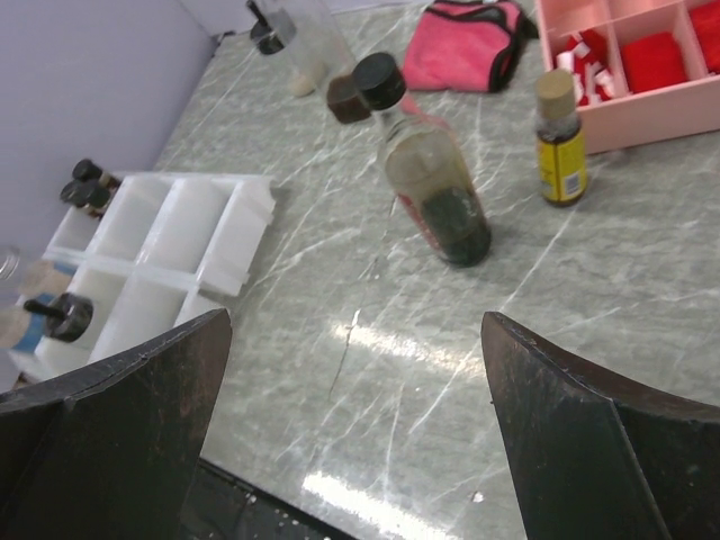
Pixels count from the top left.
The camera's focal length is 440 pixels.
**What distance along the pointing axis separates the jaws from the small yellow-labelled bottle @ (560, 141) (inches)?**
Roughly 9.4 inches.

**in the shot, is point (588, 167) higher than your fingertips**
Yes.

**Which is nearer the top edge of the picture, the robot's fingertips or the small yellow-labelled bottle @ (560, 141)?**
The small yellow-labelled bottle @ (560, 141).

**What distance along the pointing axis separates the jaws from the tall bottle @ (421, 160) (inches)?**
Roughly 7.4 inches.

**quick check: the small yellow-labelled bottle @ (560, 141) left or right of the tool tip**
Right.

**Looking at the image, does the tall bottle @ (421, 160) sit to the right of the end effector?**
Yes

